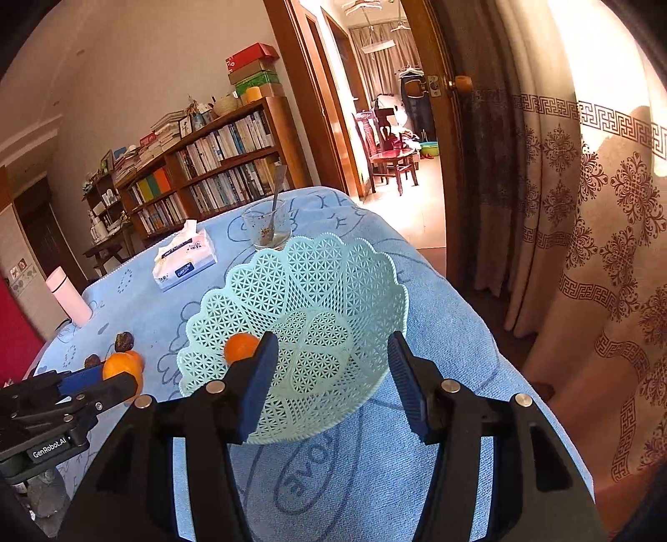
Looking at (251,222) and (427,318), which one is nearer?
(427,318)

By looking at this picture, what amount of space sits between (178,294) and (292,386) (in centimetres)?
29.7

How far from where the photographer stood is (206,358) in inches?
8.93

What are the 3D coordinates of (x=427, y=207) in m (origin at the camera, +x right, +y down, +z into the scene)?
(0.903, -0.618, 2.225)

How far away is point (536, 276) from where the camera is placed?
641mm

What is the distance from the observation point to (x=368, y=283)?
0.242 m

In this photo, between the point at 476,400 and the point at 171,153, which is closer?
the point at 476,400

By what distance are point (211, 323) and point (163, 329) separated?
5.61 inches

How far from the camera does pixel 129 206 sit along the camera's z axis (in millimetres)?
1659

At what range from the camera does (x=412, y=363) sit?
9.0cm

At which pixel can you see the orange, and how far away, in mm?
(239, 348), 225 mm

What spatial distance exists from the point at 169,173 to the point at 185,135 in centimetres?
39.1

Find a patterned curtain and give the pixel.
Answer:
(604, 208)

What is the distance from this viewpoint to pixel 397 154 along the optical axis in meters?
2.613

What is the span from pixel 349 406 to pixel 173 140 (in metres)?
1.688

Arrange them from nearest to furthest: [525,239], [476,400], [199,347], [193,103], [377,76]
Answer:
1. [476,400]
2. [199,347]
3. [525,239]
4. [193,103]
5. [377,76]

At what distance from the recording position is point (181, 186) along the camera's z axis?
4.701 ft

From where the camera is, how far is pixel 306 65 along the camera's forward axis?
1022 mm

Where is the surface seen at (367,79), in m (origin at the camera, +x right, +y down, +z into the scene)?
(0.712, -3.680, 3.831)

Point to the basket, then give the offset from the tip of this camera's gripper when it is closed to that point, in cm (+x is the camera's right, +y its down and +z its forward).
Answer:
[300,249], offset (-3.5, -6.3, 16.0)
